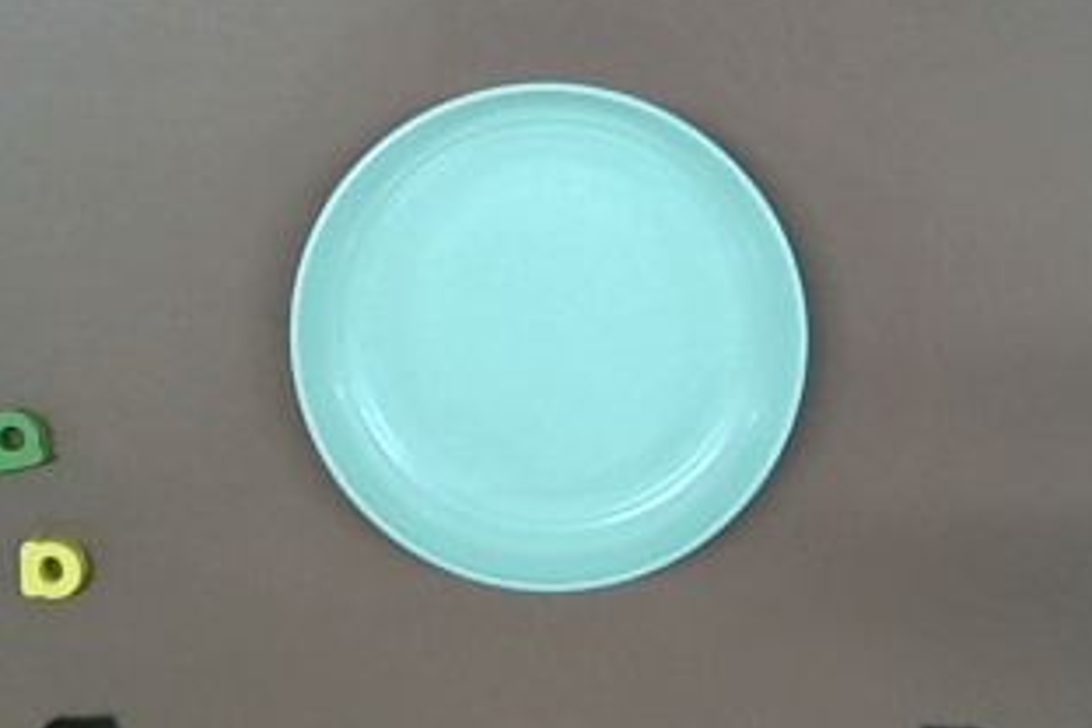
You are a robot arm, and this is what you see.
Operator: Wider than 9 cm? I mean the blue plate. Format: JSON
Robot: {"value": true}
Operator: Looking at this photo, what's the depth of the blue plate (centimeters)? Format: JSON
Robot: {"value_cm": 53.7}
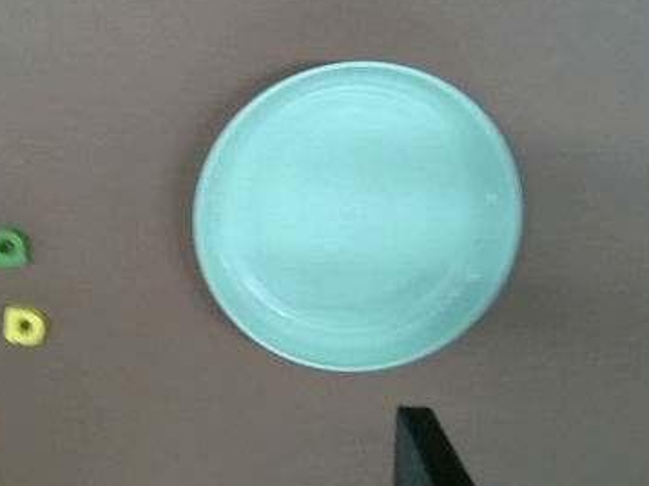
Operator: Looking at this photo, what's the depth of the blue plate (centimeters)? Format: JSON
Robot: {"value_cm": 44.7}
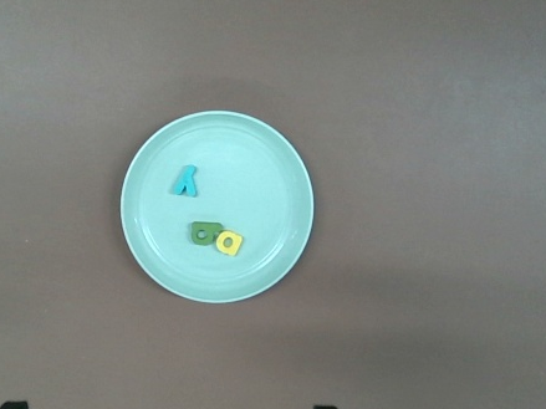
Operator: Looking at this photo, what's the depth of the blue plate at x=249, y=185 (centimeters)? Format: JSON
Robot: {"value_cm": 50.9}
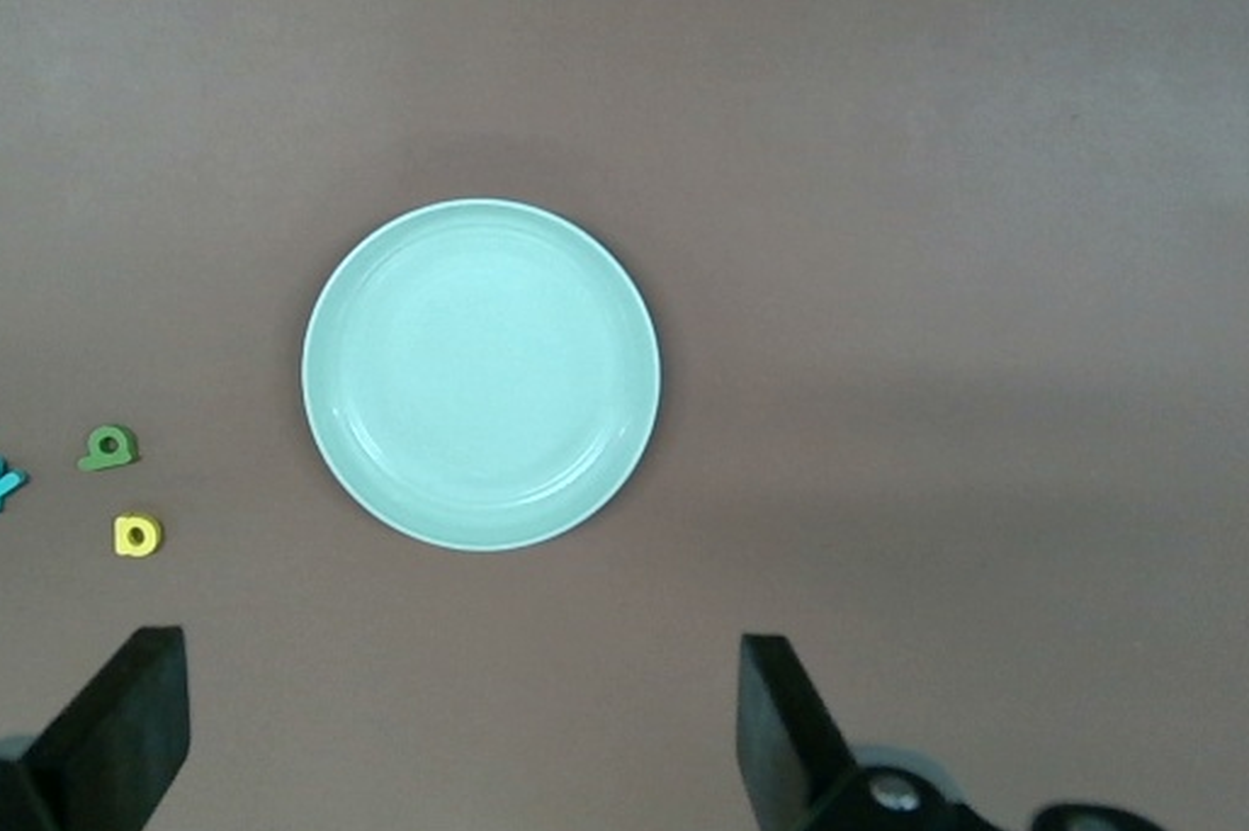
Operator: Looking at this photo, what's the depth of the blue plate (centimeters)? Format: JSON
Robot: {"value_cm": 54.1}
